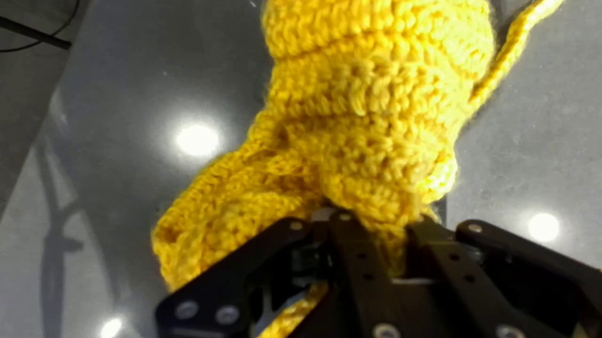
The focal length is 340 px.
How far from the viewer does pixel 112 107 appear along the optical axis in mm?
193

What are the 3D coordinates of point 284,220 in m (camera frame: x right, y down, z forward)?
(-0.006, 0.018, 0.124)

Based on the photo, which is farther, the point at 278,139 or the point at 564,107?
the point at 564,107

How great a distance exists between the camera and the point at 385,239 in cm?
12.0

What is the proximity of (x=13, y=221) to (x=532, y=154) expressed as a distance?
11.79 inches

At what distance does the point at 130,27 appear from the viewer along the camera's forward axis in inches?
7.40

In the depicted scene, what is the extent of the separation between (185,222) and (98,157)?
92 mm

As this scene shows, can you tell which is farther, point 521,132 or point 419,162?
point 521,132

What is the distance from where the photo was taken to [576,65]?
0.184 metres

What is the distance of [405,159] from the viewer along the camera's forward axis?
0.119m

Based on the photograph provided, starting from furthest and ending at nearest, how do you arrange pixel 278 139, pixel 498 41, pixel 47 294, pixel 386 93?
pixel 47 294 → pixel 498 41 → pixel 278 139 → pixel 386 93

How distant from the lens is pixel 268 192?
13.4 cm

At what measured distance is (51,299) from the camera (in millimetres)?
208

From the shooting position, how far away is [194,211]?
0.143 metres

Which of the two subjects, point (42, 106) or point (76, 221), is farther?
point (42, 106)

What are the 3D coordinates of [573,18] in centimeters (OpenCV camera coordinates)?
(14.3, -7.9, 18.2)

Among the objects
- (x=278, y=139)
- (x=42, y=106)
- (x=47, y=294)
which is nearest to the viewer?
(x=278, y=139)

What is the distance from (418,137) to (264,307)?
0.076m

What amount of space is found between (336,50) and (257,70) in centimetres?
7.6

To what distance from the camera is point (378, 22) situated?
116mm

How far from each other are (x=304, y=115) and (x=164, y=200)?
0.111 m

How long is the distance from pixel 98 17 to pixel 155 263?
5.59 inches

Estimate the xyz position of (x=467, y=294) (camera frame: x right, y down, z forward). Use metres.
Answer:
(0.039, 0.030, 0.082)
